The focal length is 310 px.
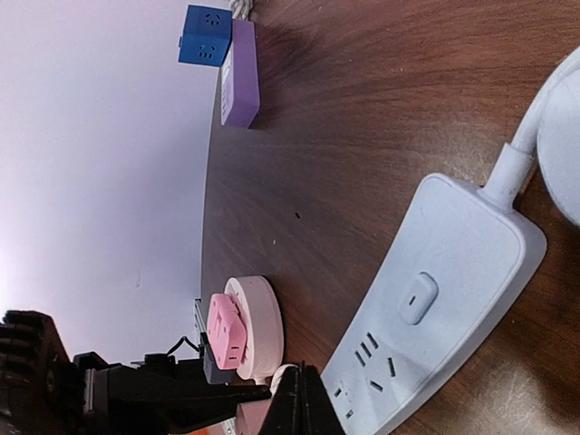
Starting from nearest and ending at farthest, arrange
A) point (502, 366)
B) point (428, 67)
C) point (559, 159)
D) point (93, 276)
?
point (559, 159) → point (502, 366) → point (428, 67) → point (93, 276)

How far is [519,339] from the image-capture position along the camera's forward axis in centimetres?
8.0

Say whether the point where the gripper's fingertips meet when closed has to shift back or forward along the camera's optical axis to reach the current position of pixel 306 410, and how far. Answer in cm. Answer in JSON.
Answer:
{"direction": "back", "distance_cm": 2.7}

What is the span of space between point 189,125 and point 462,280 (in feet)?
2.052

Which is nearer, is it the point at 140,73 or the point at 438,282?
the point at 438,282

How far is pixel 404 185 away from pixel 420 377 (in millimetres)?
84

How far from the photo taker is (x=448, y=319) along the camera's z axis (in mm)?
81

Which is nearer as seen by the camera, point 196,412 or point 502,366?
point 502,366

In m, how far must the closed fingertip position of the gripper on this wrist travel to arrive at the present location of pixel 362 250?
0.087

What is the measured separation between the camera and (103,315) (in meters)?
0.601

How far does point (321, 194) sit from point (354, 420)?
0.138m

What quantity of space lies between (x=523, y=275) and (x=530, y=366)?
0.129 ft

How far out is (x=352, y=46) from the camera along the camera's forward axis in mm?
170

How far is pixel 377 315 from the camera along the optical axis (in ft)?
0.361

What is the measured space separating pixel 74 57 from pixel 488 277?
0.727 meters

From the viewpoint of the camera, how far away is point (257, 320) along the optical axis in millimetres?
240

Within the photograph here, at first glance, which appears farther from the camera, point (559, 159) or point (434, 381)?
point (434, 381)

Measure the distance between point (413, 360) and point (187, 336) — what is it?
28.23 inches

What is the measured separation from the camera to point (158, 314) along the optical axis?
66.0 centimetres

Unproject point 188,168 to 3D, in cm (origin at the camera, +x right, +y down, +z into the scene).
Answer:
(-22.5, -10.0, 62.1)

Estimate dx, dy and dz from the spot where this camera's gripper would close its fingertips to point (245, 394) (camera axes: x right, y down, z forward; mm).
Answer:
(-25, 32, 38)

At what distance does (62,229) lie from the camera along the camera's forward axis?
0.528 m

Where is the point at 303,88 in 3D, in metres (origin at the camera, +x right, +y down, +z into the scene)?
(0.007, -0.100, 0.228)

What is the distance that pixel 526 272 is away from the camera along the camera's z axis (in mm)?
68

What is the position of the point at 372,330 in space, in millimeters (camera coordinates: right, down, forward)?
(30, 45, 112)

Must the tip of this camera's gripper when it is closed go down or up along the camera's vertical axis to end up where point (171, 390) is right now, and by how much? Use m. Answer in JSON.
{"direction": "down", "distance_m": 0.027}

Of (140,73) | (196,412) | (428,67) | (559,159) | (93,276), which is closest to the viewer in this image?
(559,159)
